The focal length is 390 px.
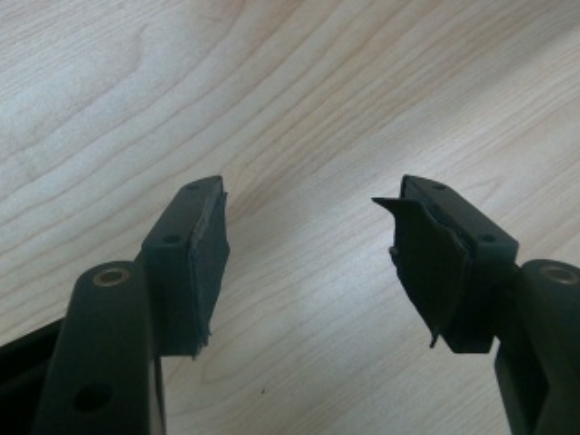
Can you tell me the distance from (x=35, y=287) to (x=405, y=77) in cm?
17.2

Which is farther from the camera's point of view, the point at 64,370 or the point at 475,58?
the point at 475,58

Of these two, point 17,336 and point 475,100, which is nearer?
point 17,336

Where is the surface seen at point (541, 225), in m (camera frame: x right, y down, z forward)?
(0.115, 0.004, 0.180)

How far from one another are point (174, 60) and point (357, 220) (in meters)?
0.099

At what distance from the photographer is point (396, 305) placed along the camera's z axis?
0.169 meters

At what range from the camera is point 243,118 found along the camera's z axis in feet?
0.525

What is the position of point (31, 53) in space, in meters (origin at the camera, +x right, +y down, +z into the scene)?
(-0.099, -0.063, 0.148)

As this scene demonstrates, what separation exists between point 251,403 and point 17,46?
16.6 cm

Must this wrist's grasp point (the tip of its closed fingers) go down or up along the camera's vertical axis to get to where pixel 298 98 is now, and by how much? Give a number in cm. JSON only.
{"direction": "up", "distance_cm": 4.5}

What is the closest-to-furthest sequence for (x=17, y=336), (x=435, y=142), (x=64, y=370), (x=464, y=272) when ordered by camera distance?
(x=64, y=370) < (x=464, y=272) < (x=17, y=336) < (x=435, y=142)

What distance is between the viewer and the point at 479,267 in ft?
0.256

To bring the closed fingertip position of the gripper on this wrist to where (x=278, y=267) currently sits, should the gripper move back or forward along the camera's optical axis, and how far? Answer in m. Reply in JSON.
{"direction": "forward", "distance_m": 0.053}

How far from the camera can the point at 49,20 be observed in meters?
0.149

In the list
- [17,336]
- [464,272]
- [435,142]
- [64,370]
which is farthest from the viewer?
[435,142]

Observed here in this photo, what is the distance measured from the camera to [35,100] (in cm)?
14.8

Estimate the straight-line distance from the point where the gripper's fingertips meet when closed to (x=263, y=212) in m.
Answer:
0.055

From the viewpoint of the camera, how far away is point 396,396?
16.8 cm

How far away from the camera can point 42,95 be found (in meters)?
0.149

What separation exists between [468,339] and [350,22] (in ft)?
0.453

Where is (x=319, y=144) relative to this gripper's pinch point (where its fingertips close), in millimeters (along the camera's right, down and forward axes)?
(9, -26, 57)

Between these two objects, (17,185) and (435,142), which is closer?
(17,185)

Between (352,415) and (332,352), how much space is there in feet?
0.093

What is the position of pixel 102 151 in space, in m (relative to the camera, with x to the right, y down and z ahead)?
(-0.073, -0.026, 0.152)

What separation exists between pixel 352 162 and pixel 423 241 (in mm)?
76

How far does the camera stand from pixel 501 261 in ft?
0.254

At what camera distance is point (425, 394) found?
0.170 meters
